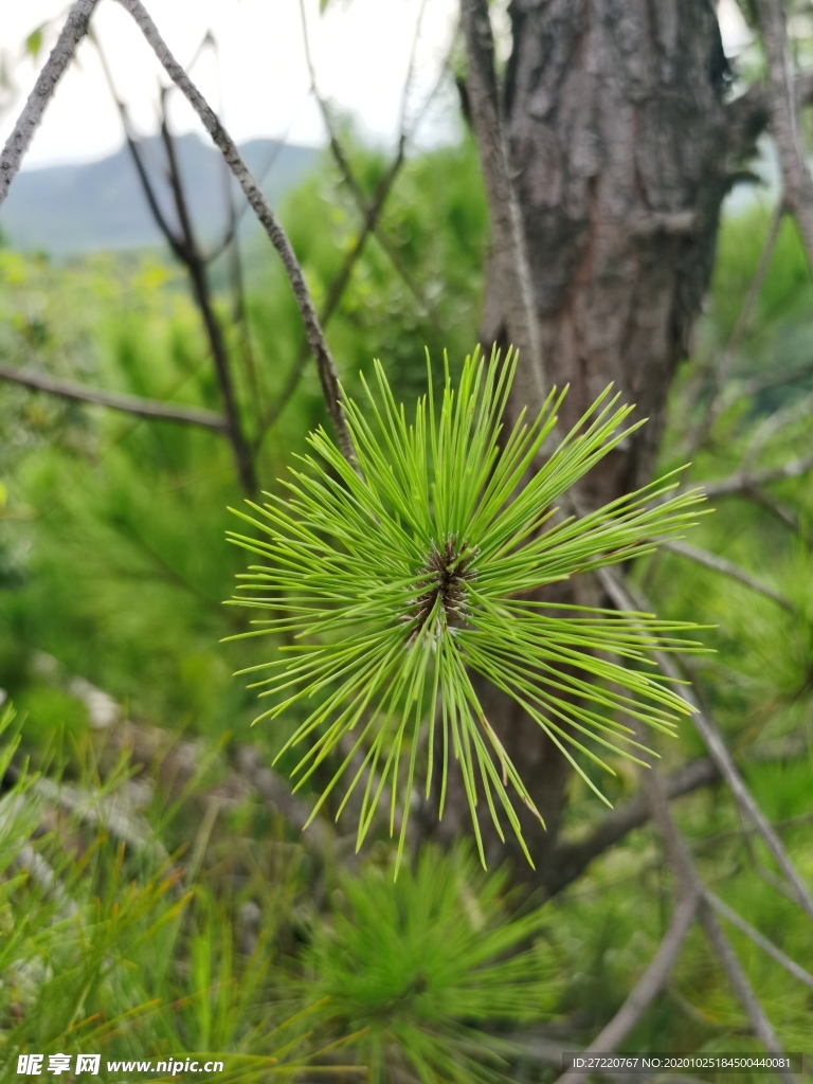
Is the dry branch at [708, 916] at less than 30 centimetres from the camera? nope
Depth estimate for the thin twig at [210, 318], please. about 58.1 centimetres
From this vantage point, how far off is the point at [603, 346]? about 56.5 centimetres
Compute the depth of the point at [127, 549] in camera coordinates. about 75.1 centimetres
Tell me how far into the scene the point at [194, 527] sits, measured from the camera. about 74.7 centimetres
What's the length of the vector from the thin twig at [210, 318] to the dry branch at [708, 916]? about 49.7 centimetres
